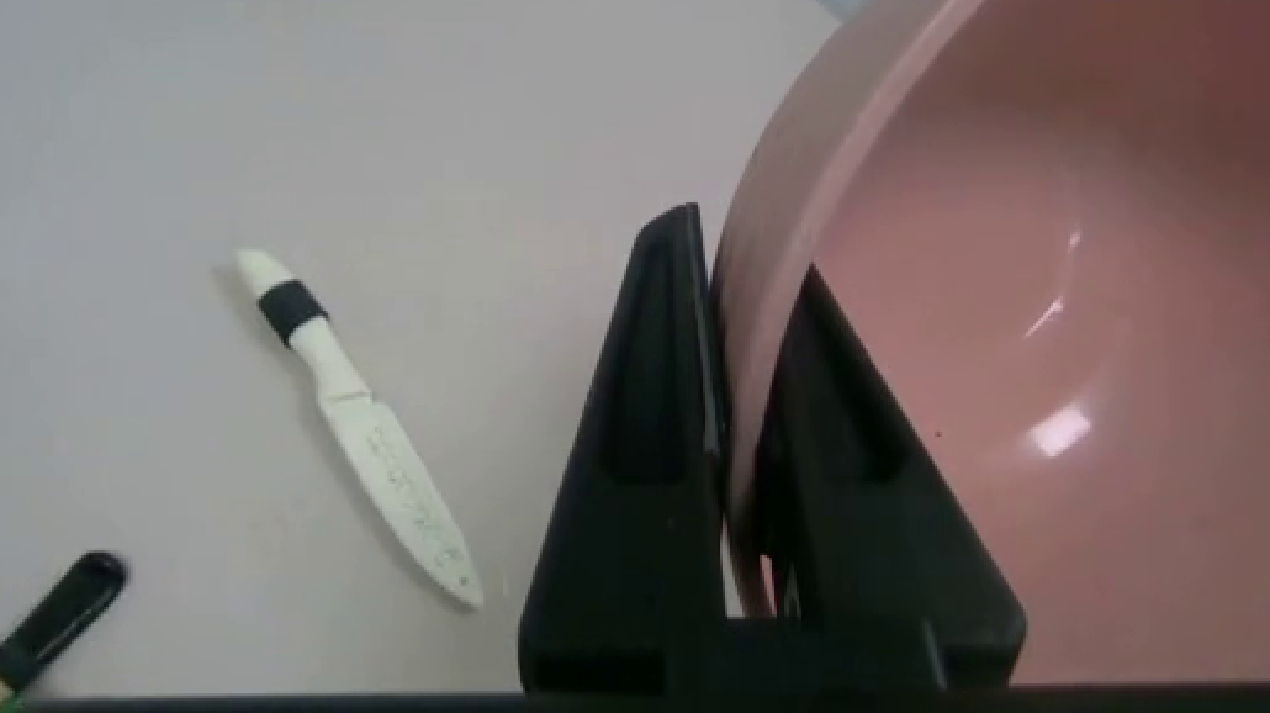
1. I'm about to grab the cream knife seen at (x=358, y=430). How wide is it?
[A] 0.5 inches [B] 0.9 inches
[B]
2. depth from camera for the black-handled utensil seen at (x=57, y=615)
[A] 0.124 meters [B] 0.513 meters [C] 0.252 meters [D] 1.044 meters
[C]
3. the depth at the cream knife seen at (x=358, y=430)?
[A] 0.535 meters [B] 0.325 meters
[B]
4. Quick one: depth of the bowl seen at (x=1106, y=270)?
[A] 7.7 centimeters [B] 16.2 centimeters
[B]
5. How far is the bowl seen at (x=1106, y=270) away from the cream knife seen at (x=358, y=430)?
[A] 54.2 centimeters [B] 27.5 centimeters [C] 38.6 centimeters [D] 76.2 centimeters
[B]
